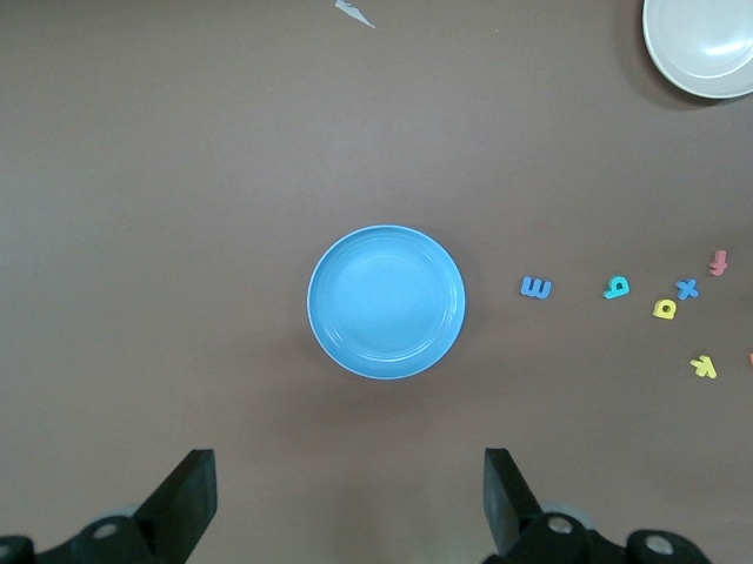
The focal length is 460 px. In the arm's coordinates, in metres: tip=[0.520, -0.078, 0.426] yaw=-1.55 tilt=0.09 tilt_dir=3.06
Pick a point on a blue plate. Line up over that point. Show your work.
Blue plate: pixel (385, 288)
Spot straight below the gripper: (375, 276)
Error right in the picture ≈ 0.013 m
Error up in the picture ≈ -0.015 m
Picture right, in the arm's axes = (cos(yaw), sin(yaw)) = (cos(-1.55), sin(-1.55)) = (0.021, -1.000)
Picture up, in the arm's axes = (-sin(yaw), cos(yaw)) = (1.000, 0.021)
Move = error right * picture right + error up * picture up = 0.013 * (0.021, -1.000) + (-0.015) * (1.000, 0.021) = (-0.015, -0.013) m
Target = tip + move = (0.520, -0.078) + (-0.015, -0.013) = (0.505, -0.091) m
Distance to move = sqrt((-0.015)^2 + (-0.013)^2) = 0.01985 m
Lined up before moving (within 0.02 m)? 0.01985 < 0.02, so yes
